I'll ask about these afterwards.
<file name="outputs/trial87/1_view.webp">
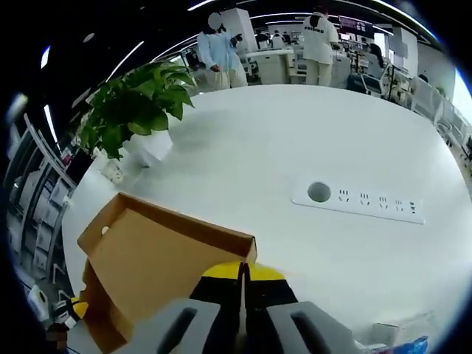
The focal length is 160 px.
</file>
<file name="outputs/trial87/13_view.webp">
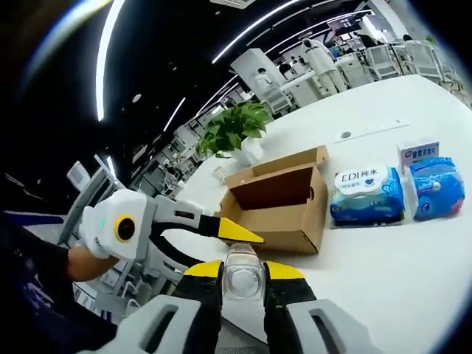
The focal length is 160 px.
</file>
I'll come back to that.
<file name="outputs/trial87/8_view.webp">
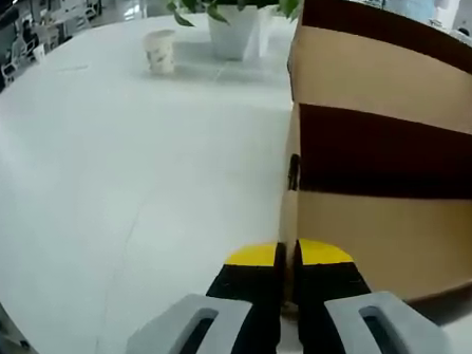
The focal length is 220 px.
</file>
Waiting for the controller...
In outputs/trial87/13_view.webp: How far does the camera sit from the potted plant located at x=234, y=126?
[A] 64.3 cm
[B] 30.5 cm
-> A
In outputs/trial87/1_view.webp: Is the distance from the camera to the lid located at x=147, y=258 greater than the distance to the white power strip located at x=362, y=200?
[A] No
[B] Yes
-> A
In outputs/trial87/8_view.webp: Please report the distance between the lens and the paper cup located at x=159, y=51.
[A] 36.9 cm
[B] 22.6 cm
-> A
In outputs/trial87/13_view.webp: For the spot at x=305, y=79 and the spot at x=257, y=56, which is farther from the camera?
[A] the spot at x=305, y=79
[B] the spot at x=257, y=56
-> B
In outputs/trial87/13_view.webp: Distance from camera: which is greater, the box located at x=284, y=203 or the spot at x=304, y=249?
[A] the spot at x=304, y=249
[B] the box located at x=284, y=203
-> B
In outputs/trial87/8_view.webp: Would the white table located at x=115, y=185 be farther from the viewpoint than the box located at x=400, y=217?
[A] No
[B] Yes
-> B
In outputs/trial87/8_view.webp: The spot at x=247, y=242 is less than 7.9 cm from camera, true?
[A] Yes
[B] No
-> B
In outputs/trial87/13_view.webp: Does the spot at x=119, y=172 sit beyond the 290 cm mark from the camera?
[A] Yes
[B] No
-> A
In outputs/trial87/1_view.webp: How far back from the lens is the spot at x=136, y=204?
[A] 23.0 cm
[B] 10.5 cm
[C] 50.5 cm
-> A
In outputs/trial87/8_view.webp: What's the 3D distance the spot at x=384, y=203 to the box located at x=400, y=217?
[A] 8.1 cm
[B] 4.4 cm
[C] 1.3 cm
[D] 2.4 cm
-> D
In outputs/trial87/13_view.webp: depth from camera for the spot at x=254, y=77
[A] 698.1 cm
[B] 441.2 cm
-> B
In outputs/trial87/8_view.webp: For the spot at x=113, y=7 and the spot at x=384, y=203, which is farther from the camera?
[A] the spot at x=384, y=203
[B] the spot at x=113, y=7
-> B
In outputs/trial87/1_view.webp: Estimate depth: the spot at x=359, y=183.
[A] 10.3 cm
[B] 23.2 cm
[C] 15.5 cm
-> B
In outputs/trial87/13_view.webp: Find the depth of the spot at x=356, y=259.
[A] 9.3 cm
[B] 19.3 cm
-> B
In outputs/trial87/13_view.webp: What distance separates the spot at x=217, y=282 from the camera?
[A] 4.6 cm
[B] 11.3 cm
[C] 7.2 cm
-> C
